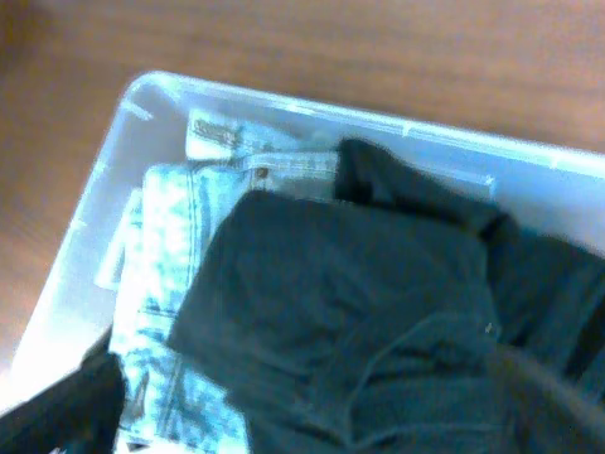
If I'm looking through this camera, how far away is the black garment seen at (357, 291)?
Answer: 232 millimeters
In terms of depth, which comes first from the camera: the jeans seen at (175, 240) or the spot at pixel (47, 245)?
Answer: the jeans seen at (175, 240)
Not the pixel distance, the real one: how far is the black garment seen at (357, 291) from the spot at pixel (107, 87)?
Answer: 476 millimeters
Estimate depth: the spot at pixel (463, 136).
Answer: 239 millimeters
Which is farther away in this picture, the spot at pixel (228, 390) or the spot at pixel (107, 87)?
Answer: the spot at pixel (107, 87)
What's the range from the camera to the spot at pixel (190, 274)?
Answer: 287 millimeters
What distance separates the jeans seen at (175, 240) from the spot at pixel (56, 206)?
Answer: 324 millimeters
Does the camera see the spot at pixel (532, 178) from a shorter distance than the spot at pixel (56, 206)? Answer yes or no.
Answer: yes
